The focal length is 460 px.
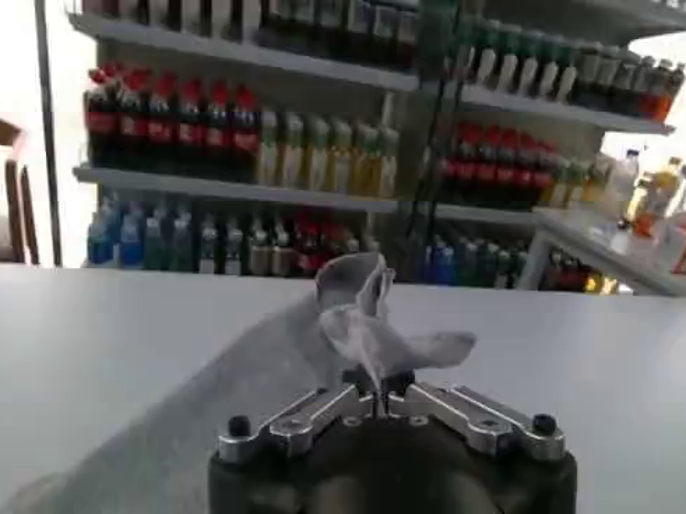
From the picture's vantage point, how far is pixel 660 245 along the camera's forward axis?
40.30 inches

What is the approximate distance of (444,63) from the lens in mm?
1196

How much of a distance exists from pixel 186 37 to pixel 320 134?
41.3cm

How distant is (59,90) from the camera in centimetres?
153.2

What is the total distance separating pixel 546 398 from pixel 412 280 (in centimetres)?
96.2

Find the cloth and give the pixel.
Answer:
[369,314]

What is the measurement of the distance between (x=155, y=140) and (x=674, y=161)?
4.496 feet

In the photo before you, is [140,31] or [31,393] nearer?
[31,393]

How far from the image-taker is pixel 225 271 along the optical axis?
1.362 meters

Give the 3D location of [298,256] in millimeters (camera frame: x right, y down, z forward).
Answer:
(-135, -2, 1396)

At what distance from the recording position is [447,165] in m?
1.423

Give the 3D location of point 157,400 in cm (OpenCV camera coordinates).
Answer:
(-14.9, 11.5, 36.9)

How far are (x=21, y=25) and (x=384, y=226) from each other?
138.7cm

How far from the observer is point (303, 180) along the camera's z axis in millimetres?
1343

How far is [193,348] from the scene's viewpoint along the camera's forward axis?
441mm

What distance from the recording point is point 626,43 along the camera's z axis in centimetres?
179.0

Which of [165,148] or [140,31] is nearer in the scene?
[140,31]

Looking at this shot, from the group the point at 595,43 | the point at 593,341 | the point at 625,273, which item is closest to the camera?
the point at 593,341
